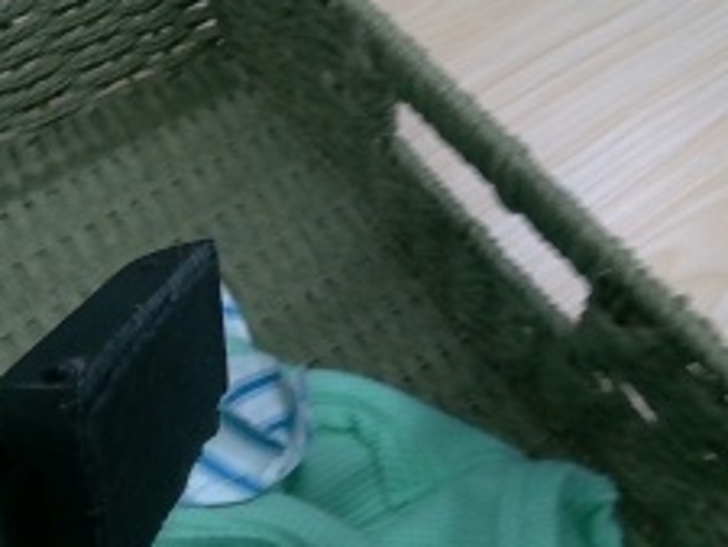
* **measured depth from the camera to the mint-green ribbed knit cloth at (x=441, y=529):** 20.0cm
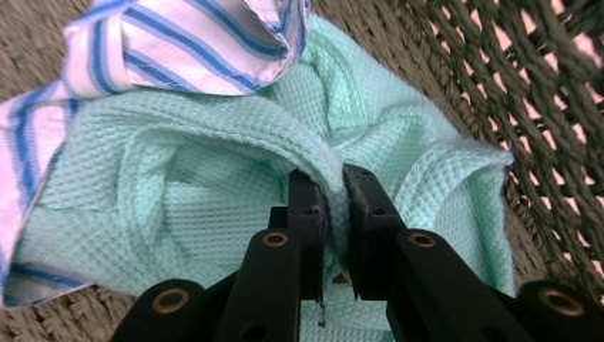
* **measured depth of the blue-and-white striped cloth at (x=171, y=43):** 9.0cm
